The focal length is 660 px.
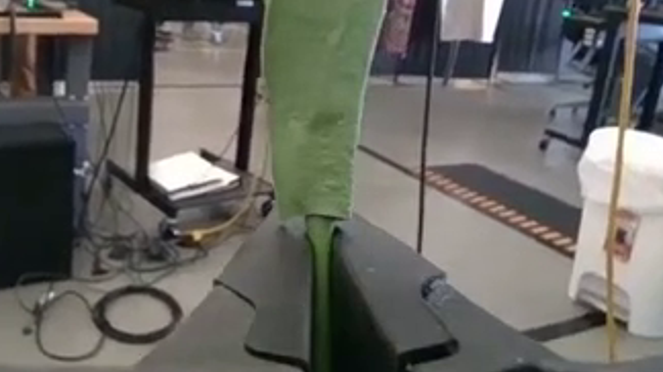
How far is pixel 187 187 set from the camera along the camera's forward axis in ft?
8.544

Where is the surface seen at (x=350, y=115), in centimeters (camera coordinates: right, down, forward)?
(0.3, -1.1, 10.1)

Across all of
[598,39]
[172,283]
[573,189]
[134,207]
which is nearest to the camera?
[172,283]

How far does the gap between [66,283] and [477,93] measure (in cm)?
434.1

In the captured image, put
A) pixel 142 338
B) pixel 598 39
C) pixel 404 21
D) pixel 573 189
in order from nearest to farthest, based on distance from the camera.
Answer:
pixel 142 338 < pixel 573 189 < pixel 598 39 < pixel 404 21

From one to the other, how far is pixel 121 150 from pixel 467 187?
5.845ft

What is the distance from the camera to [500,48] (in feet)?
19.859

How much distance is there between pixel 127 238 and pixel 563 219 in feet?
6.643

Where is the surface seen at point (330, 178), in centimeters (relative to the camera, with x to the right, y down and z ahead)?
(0.0, -0.1, 10.0)

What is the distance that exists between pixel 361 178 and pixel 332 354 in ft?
11.274

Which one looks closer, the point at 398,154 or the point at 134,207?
the point at 134,207

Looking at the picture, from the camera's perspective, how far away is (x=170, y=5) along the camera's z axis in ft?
7.684

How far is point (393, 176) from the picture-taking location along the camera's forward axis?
11.902ft

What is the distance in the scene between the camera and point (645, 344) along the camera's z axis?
7.727 feet

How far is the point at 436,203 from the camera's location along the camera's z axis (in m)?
3.324

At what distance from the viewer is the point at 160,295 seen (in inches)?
84.24

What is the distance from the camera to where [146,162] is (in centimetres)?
262.6

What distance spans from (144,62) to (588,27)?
9.352ft

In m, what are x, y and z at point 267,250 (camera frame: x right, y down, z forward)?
(-0.008, 0.008, 0.084)

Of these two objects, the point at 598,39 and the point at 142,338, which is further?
the point at 598,39

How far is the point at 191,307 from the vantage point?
2109 millimetres

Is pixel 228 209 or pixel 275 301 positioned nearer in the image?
pixel 275 301

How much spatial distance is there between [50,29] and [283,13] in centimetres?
213.3
